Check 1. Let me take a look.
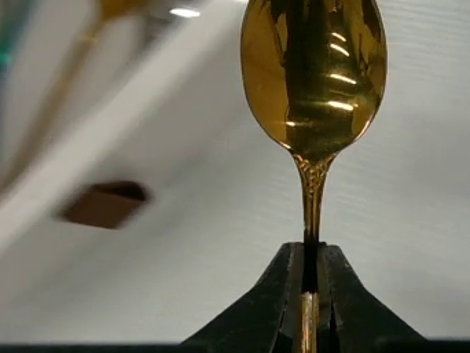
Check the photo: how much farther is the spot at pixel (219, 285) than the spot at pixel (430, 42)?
4.8 cm
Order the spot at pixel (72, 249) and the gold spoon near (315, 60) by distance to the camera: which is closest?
the gold spoon near (315, 60)
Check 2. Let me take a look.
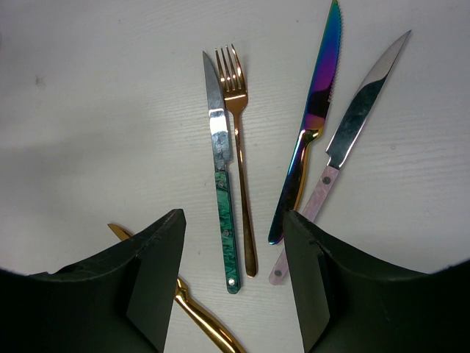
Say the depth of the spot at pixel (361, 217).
23.6 cm
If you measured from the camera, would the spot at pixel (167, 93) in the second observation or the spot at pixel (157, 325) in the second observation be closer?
the spot at pixel (157, 325) in the second observation
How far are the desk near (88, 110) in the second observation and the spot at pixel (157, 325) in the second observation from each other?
30.9 cm
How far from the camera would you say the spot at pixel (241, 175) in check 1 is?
26.6 cm
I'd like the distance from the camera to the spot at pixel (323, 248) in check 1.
13.5 cm
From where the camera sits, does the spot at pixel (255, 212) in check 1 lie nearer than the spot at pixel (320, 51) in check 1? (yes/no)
no
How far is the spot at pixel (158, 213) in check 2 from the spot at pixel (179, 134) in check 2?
8.6 cm
